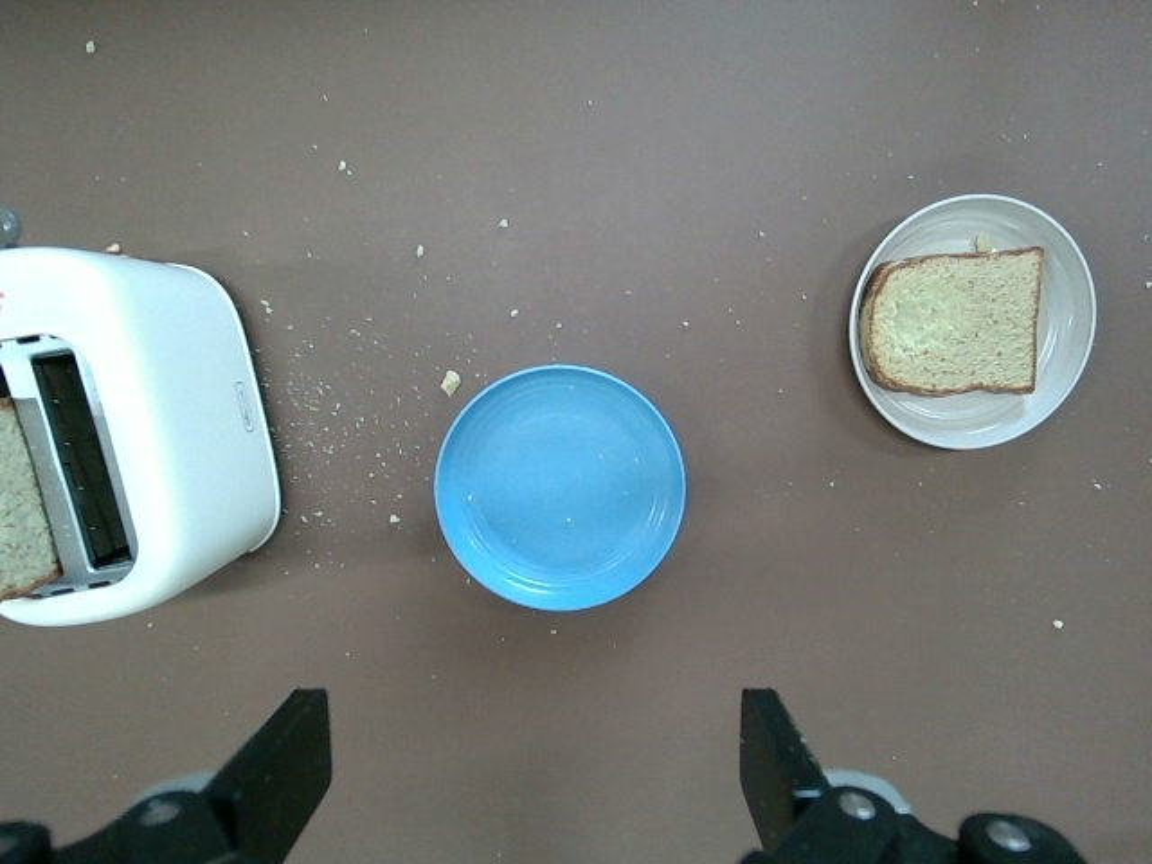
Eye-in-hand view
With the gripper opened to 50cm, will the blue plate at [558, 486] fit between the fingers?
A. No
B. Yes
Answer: B. Yes
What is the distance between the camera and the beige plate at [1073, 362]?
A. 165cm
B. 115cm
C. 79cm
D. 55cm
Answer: D. 55cm
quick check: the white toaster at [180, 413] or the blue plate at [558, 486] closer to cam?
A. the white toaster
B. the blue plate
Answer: A. the white toaster
